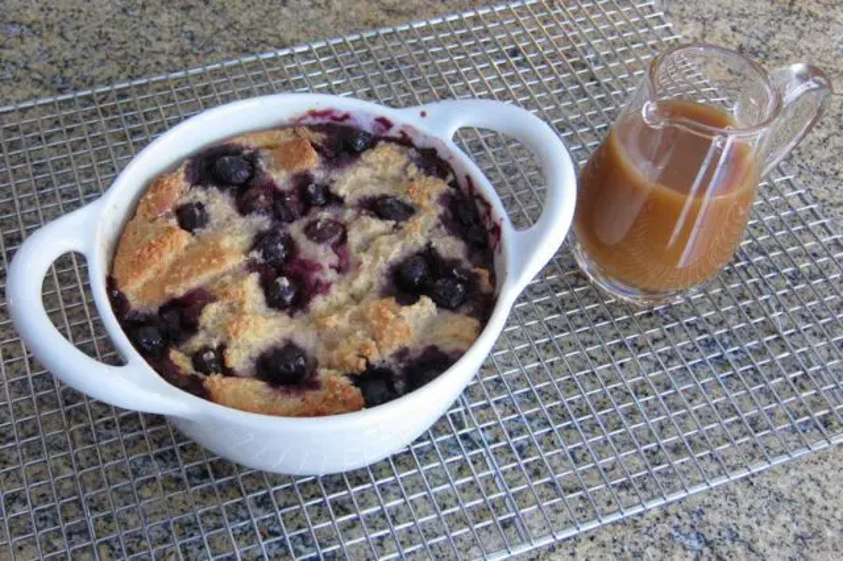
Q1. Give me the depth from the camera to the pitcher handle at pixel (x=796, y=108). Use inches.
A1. 21.7in from the camera.

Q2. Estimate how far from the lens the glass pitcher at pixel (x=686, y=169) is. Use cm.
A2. I'd say 53.1cm.

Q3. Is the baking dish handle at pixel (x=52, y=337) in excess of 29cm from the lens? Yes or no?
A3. yes

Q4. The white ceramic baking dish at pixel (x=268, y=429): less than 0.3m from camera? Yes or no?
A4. no

